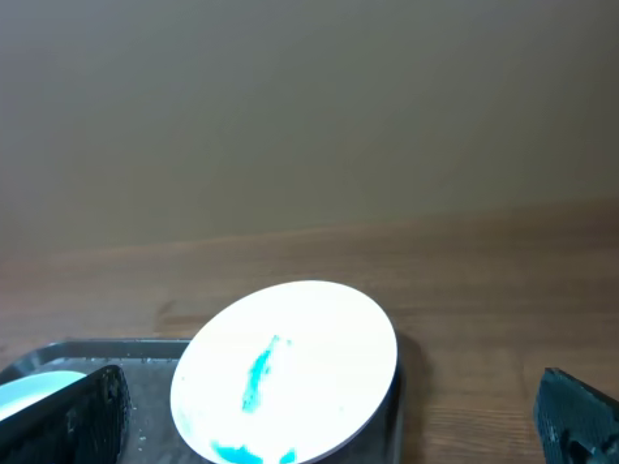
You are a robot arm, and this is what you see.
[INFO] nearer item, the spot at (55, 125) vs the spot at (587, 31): The spot at (587, 31).
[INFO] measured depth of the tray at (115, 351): 0.445 m.
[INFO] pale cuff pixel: No pale cuff in view.
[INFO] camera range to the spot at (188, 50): 0.564 m.
